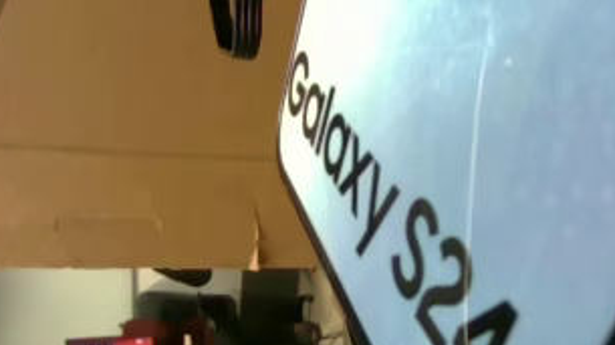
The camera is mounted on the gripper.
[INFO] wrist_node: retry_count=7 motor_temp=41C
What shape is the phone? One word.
Rectangular

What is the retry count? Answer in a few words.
7 retries

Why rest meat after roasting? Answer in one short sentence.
Resting helps the meat keep more of its juices when it is cut.

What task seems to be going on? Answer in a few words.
Reaching for a phone

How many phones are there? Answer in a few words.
Just one phone

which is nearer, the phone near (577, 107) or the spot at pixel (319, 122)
Of the phone near (577, 107) and the spot at pixel (319, 122), the camera is closer to the phone near (577, 107).

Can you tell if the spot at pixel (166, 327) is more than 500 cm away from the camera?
No.

